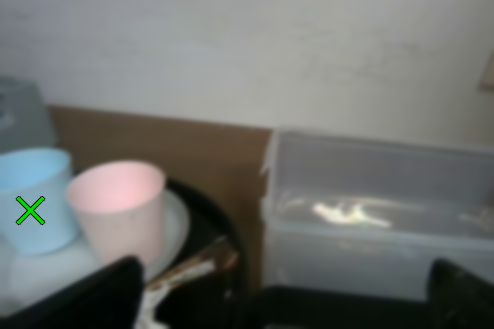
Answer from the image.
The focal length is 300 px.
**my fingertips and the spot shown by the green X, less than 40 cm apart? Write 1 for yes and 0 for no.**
1

